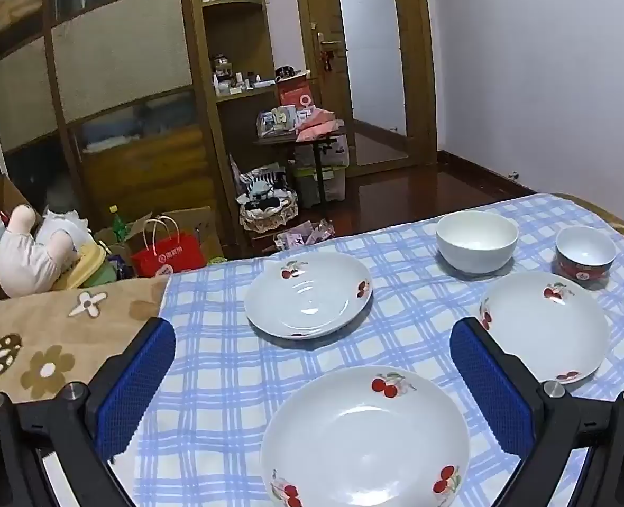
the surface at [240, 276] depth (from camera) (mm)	544
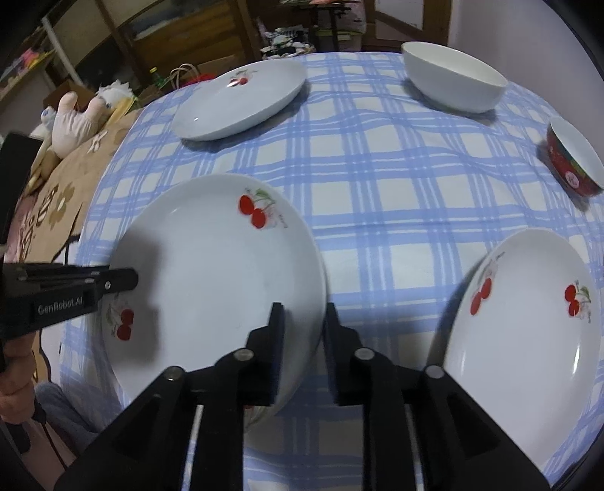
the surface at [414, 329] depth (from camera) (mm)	124
